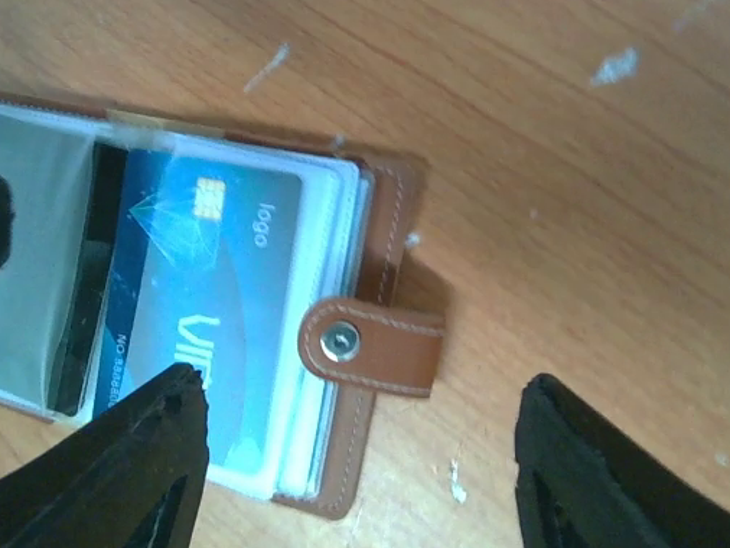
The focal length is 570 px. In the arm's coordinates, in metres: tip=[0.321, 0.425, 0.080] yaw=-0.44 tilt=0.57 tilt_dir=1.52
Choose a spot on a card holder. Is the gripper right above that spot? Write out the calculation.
Card holder: pixel (396, 343)
Going straight down, the gripper lands at: (415, 334)
Error right in the image: about -0.005 m
Error up in the image: about -0.002 m
Image right, in the arm's axes = (cos(yaw), sin(yaw)) = (cos(-0.44), sin(-0.44)) = (0.905, -0.426)
Image up, in the arm's axes = (-sin(yaw), cos(yaw)) = (0.426, 0.905)
Move = error right * image right + error up * image up = -0.005 * (0.905, -0.426) + (-0.002) * (0.426, 0.905) = (-0.005, 0.000) m
Target = tip + move = (0.321, 0.425) + (-0.005, 0.000) = (0.316, 0.425) m
Length of the move = sqrt((-0.005)^2 + 0.000^2) = 0.005 m
Lined up (within 0.02 m)? 0.005 < 0.02, so yes
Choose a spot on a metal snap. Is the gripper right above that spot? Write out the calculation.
Metal snap: pixel (341, 336)
Going straight down, the gripper lands at: (415, 334)
Error right in the image: about -0.018 m
Error up in the image: about 0.000 m
Image right, in the arm's axes = (cos(yaw), sin(yaw)) = (cos(-0.44), sin(-0.44)) = (0.905, -0.426)
Image up, in the arm's axes = (-sin(yaw), cos(yaw)) = (0.426, 0.905)
Move = error right * image right + error up * image up = -0.018 * (0.905, -0.426) + 0.000 * (0.426, 0.905) = (-0.016, 0.008) m
Target = tip + move = (0.321, 0.425) + (-0.016, 0.008) = (0.305, 0.433) m
Length of the move = sqrt((-0.016)^2 + 0.008^2) = 0.018 m
Lined up (within 0.02 m)? 0.018 < 0.02, so yes
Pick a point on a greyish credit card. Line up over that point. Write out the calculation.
Greyish credit card: pixel (207, 228)
Going straight down, the gripper lands at: (415, 334)
Error right in the image: about -0.058 m
Error up in the image: about 0.028 m
Image right, in the arm's axes = (cos(yaw), sin(yaw)) = (cos(-0.44), sin(-0.44)) = (0.905, -0.426)
Image up, in the arm's axes = (-sin(yaw), cos(yaw)) = (0.426, 0.905)
Move = error right * image right + error up * image up = -0.058 * (0.905, -0.426) + 0.028 * (0.426, 0.905) = (-0.041, 0.050) m
Target = tip + move = (0.321, 0.425) + (-0.041, 0.050) = (0.280, 0.475) m
Length of the move = sqrt((-0.041)^2 + 0.050^2) = 0.065 m
Lined up before the move (within 0.02 m)? 0.065 >= 0.02, so no
